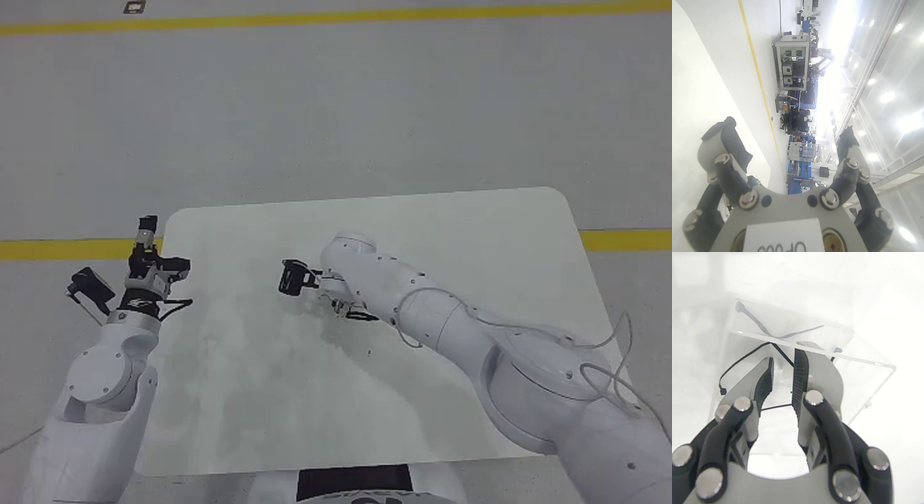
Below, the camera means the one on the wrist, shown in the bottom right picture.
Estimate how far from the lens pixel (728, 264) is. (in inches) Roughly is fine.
About 3 inches

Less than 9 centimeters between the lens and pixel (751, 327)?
No

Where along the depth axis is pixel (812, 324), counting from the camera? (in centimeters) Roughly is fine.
About 12 centimeters

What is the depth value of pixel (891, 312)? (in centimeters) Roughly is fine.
About 13 centimeters

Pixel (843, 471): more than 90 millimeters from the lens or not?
No

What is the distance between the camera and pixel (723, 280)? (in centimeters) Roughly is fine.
About 9 centimeters

